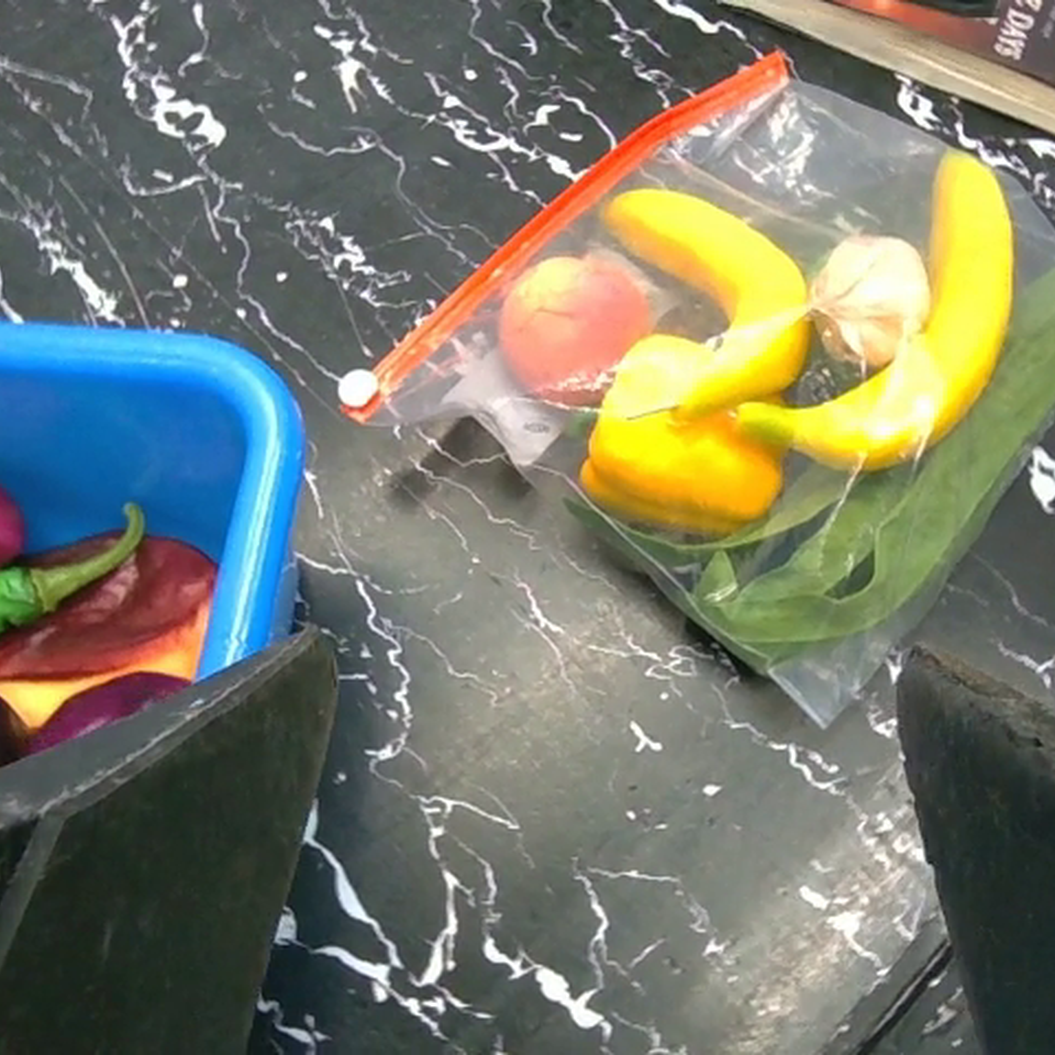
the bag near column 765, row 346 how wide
22.6 centimetres
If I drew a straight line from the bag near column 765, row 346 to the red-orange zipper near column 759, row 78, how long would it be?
16.0 centimetres
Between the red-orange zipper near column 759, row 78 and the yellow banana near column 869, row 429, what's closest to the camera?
the yellow banana
